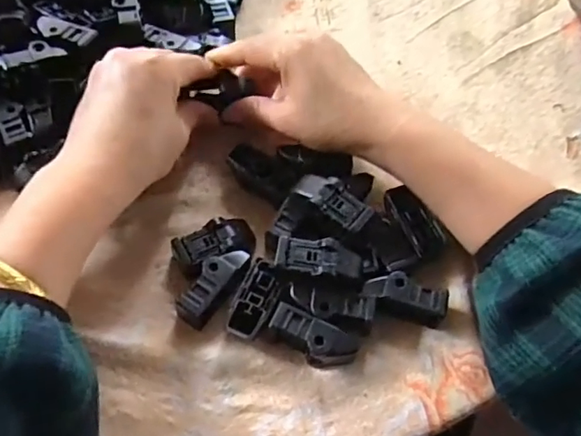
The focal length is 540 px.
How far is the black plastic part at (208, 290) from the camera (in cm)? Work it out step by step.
Edge pixels: (241, 250), (189, 325)
Physical size ≈ 5.1 cm
Size in the image = √((241 − 189)² + (325 − 250)²) = 91 px
Distance = focal length × physical size ÷ size in the image = 540 × 5.1 ÷ 91 = 30.3 cm
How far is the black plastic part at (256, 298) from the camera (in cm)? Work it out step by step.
Edge pixels: (273, 266), (237, 336)
Physical size ≈ 4.4 cm
Size in the image = √((273 − 237)² + (336 − 266)²) = 79 px
Distance = focal length × physical size ÷ size in the image = 540 × 4.4 ÷ 79 = 30.1 cm
